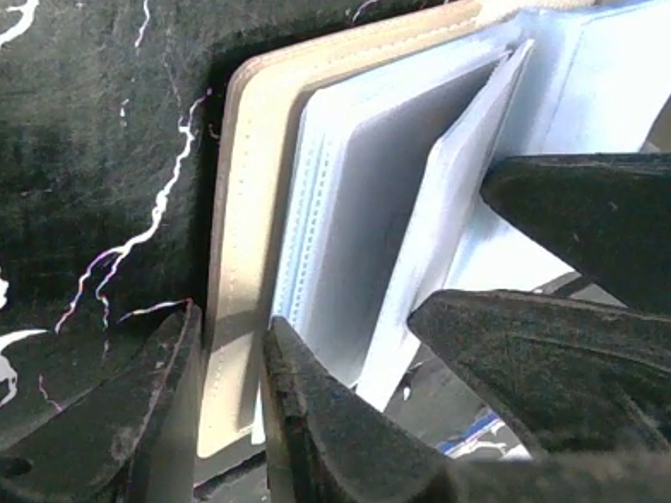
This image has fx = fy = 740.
Query: I'd like the distance from the camera to the card holder at <250, 190>. (Unit: centimeters)
Result: roughly 12.9 cm
Query: I'd like the distance from the camera to the spot at <322, 373>. (Unit: centimeters)
Result: roughly 10.7 cm
Query: I'd like the distance from the camera to the spot at <192, 390>. (Unit: centimeters)
Result: roughly 13.7 cm
Query: I'd like the distance from the camera to the spot at <261, 488>. (Unit: centimeters)
Result: roughly 22.9 cm
Query: I'd like the distance from the camera to the spot at <139, 498>. (Unit: centimeters)
Result: roughly 7.6 cm
